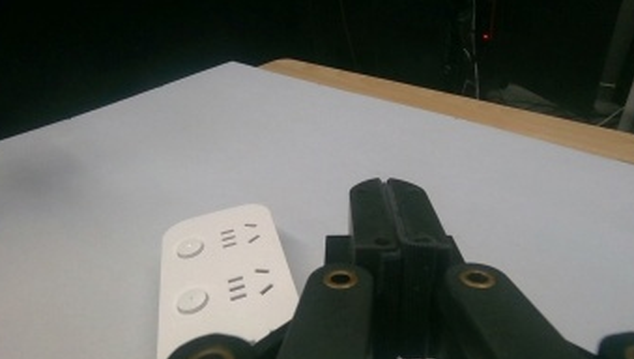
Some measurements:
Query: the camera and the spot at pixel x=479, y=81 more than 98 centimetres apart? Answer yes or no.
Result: Yes
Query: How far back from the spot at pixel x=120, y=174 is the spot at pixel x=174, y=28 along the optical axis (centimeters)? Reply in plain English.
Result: 56.8 centimetres.
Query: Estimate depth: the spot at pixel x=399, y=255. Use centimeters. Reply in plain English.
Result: Estimated at 7.6 centimetres.
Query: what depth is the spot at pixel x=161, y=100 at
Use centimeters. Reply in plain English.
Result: 55.8 centimetres or so.
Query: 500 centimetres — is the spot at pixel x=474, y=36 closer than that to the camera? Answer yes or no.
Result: Yes
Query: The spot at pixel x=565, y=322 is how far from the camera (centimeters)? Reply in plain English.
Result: Close to 20.7 centimetres.
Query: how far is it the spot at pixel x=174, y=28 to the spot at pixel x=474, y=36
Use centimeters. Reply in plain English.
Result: The distance is about 145.1 centimetres.
